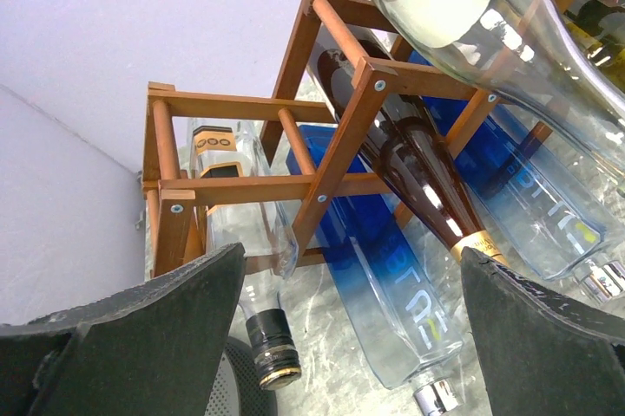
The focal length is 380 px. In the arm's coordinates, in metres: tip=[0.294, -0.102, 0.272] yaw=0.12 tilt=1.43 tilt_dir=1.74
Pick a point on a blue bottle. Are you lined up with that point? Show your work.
Blue bottle: at (410, 338)
Where the gripper would land if it went straight down: (428, 339)
Gap right in the picture ≈ -0.012 m
Gap up in the picture ≈ -0.001 m
Picture right, in the arm's axes = (cos(yaw), sin(yaw)) = (cos(0.12), sin(0.12)) = (0.993, 0.120)
Picture up, in the arm's axes = (-sin(yaw), cos(yaw)) = (-0.120, 0.993)
Move = gap right × picture right + gap up × picture up = -0.012 × (0.993, 0.120) + (-0.001) × (-0.120, 0.993) = (-0.012, -0.002) m
Target = tip + move = (0.294, -0.102) + (-0.012, -0.002) = (0.282, -0.104) m
Length of the move = √((-0.012)² + (-0.002)²) = 0.012 m
Lined up (within 0.02 m)? 0.012 < 0.02, so yes
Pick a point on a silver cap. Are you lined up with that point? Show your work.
Silver cap: at (609, 281)
Where the gripper would land if it went straight down: (428, 339)
Gap right in the picture ≈ 0.134 m
Gap up in the picture ≈ 0.032 m
Picture right, in the arm's axes = (cos(yaw), sin(yaw)) = (cos(0.12), sin(0.12)) = (0.993, 0.120)
Picture up, in the arm's axes = (-sin(yaw), cos(yaw)) = (-0.120, 0.993)
Move = gap right × picture right + gap up × picture up = 0.134 × (0.993, 0.120) + 0.032 × (-0.120, 0.993) = (0.129, 0.048) m
Target = tip + move = (0.294, -0.102) + (0.129, 0.048) = (0.423, -0.054) m
Length of the move = √(0.129² + 0.048²) = 0.138 m
Lined up (within 0.02 m)? 0.138 ≥ 0.02, so no
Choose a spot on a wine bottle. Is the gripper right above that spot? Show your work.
Wine bottle: at (404, 152)
Where the gripper would land if it went straight down: (428, 339)
Gap right in the picture ≈ 0.005 m, ignoring height (the point only appears left of the landing spot because of the viewpoint)
Gap up in the picture ≈ 0.125 m
Picture right, in the arm's axes = (cos(yaw), sin(yaw)) = (cos(0.12), sin(0.12)) = (0.993, 0.120)
Picture up, in the arm's axes = (-sin(yaw), cos(yaw)) = (-0.120, 0.993)
Move = gap right × picture right + gap up × picture up = 0.005 × (0.993, 0.120) + 0.125 × (-0.120, 0.993) = (-0.010, 0.125) m
Target = tip + move = (0.294, -0.102) + (-0.010, 0.125) = (0.284, 0.023) m
Length of the move = √((-0.010)² + 0.125²) = 0.125 m
Lined up (within 0.02 m)? 0.125 ≥ 0.02, so no
